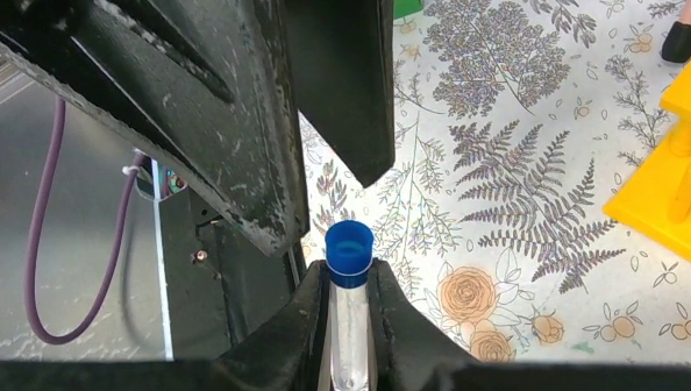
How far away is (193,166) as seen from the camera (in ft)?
0.369

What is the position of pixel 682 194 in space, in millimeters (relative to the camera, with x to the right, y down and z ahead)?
(200, 0, 293)

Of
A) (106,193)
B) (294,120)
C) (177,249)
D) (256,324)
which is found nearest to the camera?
(294,120)

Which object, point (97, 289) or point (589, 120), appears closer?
point (589, 120)

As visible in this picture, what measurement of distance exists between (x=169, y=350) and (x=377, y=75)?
369mm

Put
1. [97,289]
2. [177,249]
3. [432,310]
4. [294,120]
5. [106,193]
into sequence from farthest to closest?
[106,193]
[97,289]
[177,249]
[432,310]
[294,120]

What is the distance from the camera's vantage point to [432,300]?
356 mm

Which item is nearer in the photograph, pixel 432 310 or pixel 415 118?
pixel 432 310

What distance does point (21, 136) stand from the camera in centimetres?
66.3

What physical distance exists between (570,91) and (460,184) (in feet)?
0.354

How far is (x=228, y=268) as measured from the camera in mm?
437

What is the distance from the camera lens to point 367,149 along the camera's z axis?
0.150 m

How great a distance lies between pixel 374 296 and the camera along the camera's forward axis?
0.361 ft

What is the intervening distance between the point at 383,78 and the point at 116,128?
7.0cm

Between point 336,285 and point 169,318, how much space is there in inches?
14.05

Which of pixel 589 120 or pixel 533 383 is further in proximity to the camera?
pixel 589 120

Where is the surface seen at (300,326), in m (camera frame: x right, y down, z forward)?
(-0.008, 0.024, 0.092)

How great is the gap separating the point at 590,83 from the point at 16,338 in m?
0.589

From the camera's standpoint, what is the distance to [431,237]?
0.376 m

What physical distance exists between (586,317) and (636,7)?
0.241 metres

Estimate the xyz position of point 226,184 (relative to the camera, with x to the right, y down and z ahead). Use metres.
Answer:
(-0.026, -0.002, 0.111)

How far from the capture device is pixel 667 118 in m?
0.340

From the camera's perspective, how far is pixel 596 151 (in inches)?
13.79
